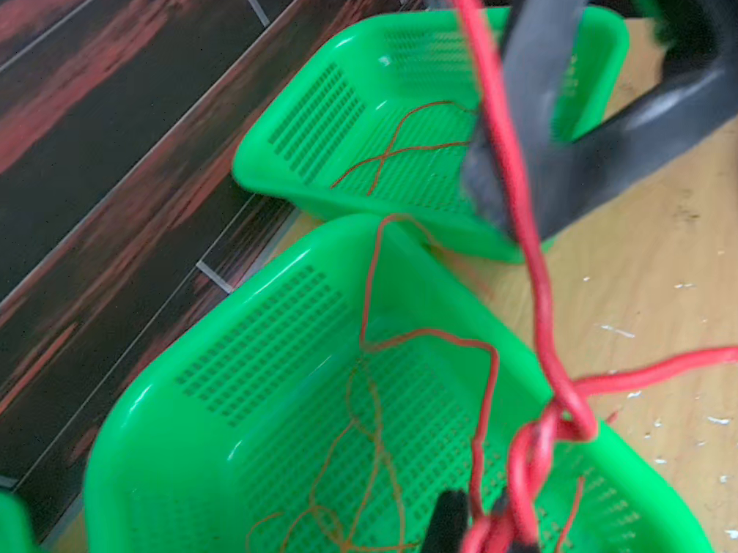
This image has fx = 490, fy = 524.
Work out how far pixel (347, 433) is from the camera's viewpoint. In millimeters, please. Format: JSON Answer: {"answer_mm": 418}
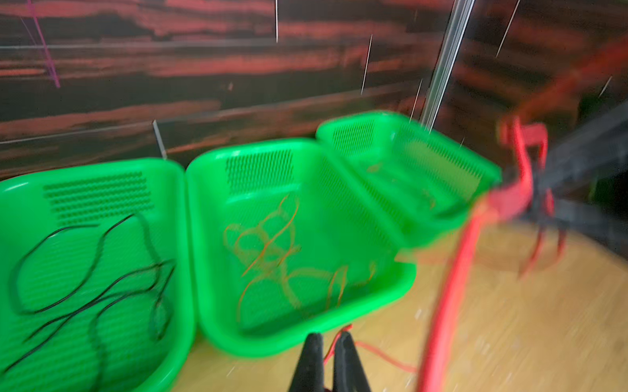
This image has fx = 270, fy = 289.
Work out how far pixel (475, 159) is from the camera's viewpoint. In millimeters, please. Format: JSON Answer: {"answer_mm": 557}
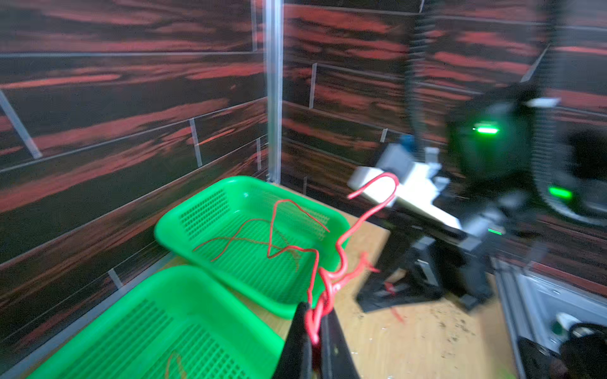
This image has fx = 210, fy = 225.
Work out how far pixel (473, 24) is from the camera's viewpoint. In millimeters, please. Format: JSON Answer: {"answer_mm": 405}
